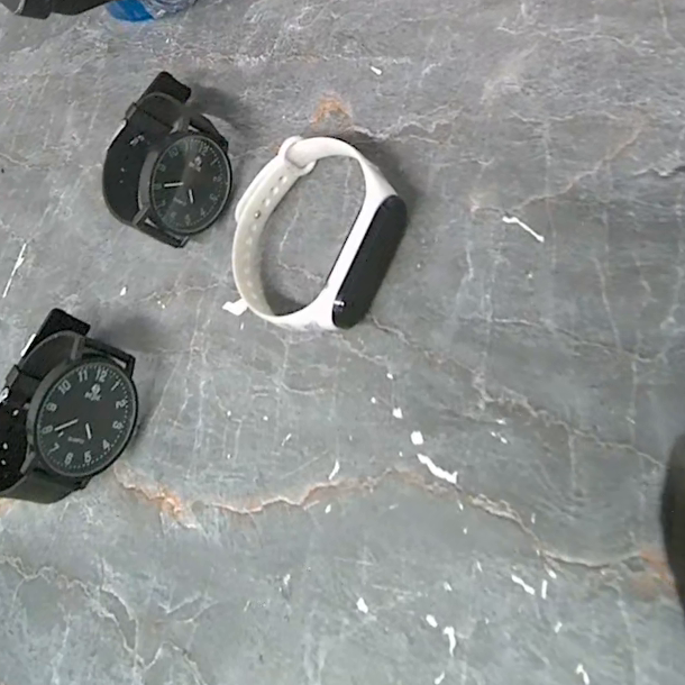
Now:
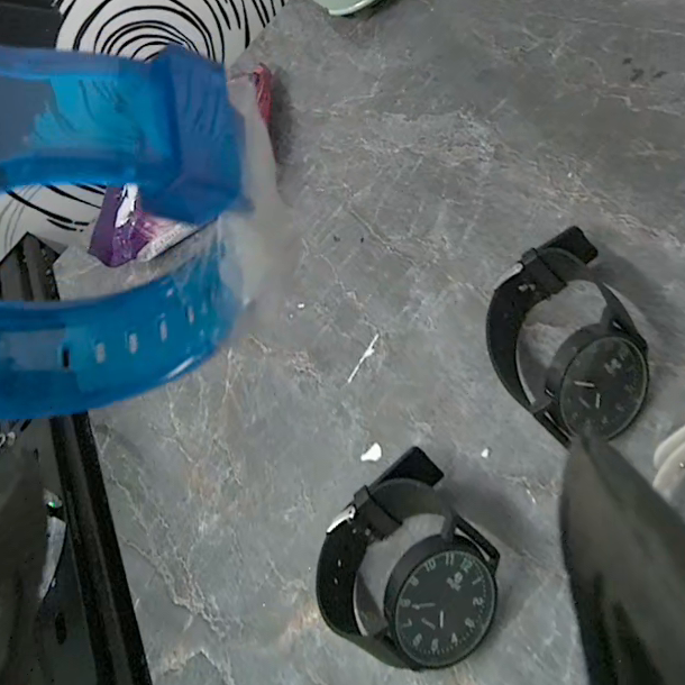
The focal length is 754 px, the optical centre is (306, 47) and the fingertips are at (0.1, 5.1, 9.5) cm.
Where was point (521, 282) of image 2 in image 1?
[130, 136]
